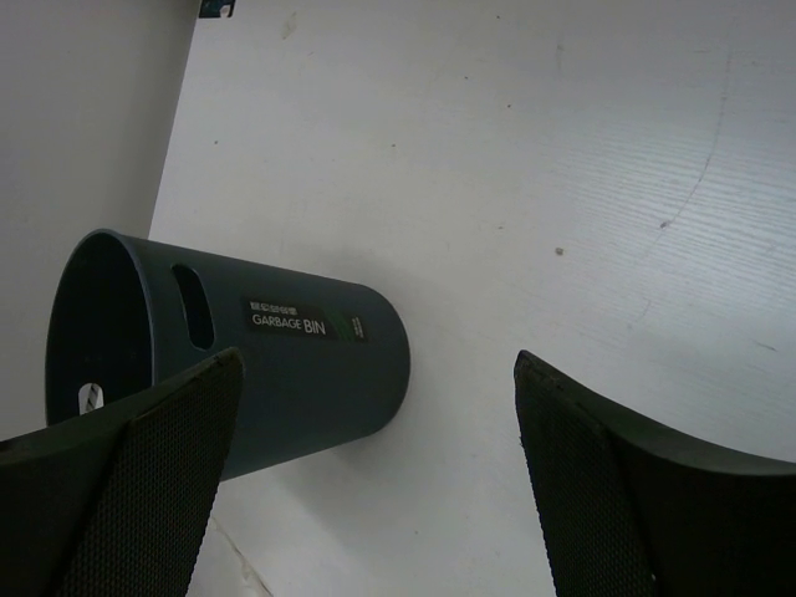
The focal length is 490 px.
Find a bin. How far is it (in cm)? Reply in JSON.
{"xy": [316, 328], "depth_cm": 36.9}
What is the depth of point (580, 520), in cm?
9.4
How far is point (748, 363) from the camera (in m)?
0.294
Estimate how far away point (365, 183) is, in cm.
50.9
